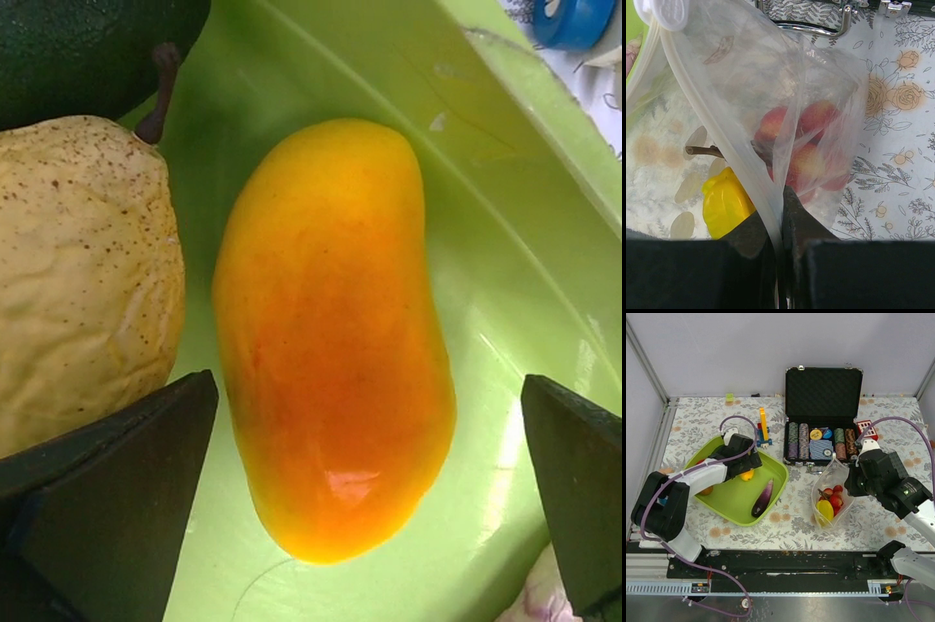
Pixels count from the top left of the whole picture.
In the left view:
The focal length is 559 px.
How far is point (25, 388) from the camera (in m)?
0.10
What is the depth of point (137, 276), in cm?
11.0
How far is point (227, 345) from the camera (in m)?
0.13
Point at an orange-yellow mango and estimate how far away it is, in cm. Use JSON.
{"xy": [335, 337], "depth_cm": 12.5}
